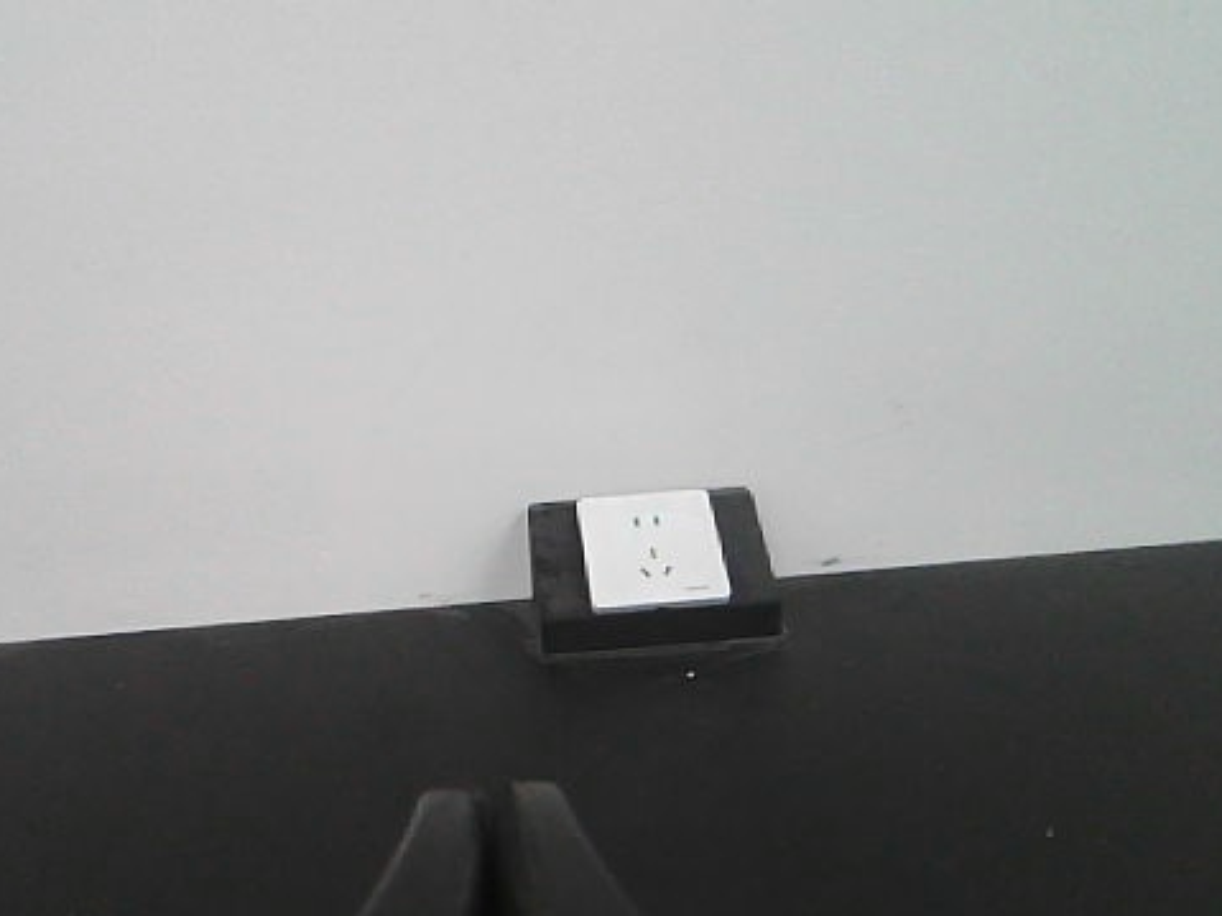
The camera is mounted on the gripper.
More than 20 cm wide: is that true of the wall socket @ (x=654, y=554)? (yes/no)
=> No.
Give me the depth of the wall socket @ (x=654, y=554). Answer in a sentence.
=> I'd say 77.9 cm.
